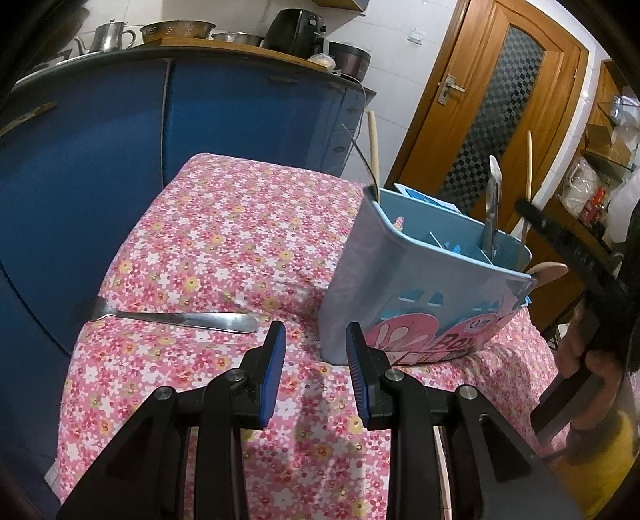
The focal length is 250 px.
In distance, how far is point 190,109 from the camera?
36.4 cm

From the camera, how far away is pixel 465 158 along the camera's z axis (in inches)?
42.89

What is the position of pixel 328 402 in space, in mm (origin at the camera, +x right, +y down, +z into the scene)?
(6, 90, 146)

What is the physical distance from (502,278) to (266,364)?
0.458ft

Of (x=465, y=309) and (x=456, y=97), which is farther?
(x=456, y=97)

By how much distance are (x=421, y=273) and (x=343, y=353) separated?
86 millimetres

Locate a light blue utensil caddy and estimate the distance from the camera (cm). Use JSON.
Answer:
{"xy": [420, 288], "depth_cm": 12.3}

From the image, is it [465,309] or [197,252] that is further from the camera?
[197,252]

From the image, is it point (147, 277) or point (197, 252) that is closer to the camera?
point (147, 277)

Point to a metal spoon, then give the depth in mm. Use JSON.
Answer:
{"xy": [176, 320], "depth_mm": 158}

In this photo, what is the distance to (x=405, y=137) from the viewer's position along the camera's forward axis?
48.01 inches

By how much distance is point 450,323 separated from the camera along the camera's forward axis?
14.5 centimetres

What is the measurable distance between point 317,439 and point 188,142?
54.3 centimetres

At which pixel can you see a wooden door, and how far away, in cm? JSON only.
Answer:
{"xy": [492, 100], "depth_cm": 82.6}

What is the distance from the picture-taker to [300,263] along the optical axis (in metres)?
0.24

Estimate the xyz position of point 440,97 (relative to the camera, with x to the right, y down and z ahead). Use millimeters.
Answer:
(619, -868, 922)

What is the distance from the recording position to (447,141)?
41.87 inches

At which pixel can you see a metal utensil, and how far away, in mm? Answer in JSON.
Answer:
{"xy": [491, 208], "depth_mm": 166}

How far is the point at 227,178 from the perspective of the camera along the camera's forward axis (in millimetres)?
315

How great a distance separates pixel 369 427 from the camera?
0.07 meters

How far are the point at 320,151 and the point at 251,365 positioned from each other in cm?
113.0
